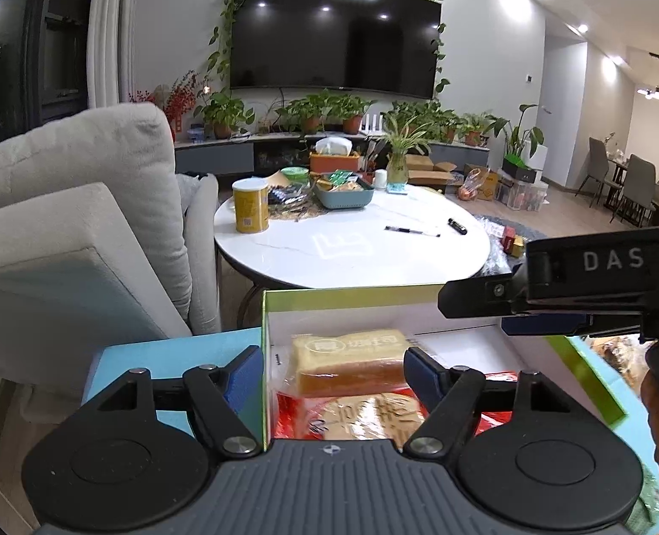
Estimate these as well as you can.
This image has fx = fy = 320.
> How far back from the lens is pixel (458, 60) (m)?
approx. 2.154 m
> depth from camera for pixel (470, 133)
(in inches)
approx. 93.7 in
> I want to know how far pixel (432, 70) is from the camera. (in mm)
approx. 2139 mm
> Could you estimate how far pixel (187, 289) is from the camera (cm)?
approx. 49.4 cm
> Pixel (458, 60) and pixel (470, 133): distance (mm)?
approx. 675 mm
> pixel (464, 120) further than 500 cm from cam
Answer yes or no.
no
